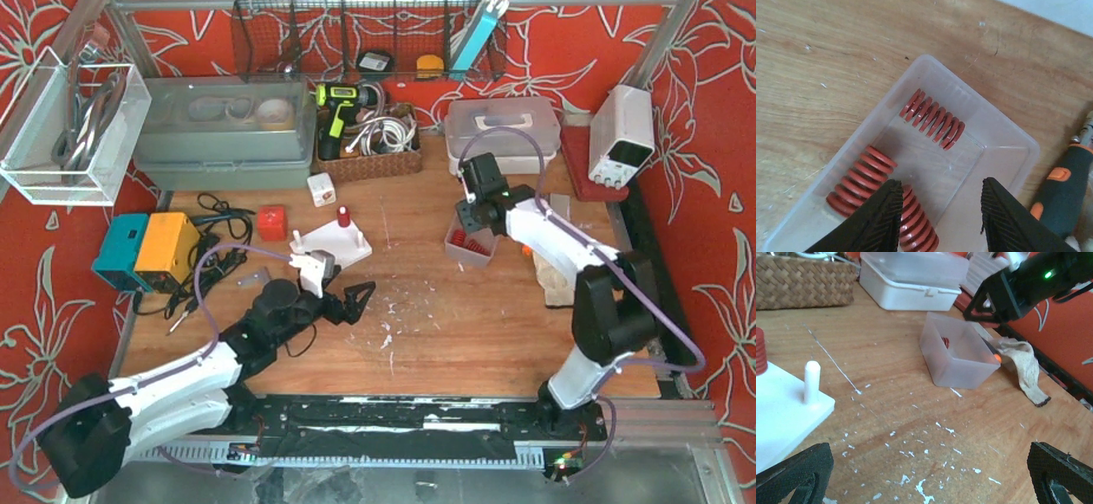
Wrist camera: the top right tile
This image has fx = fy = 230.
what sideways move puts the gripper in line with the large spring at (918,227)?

0.7 in left

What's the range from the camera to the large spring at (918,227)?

~6.7 in

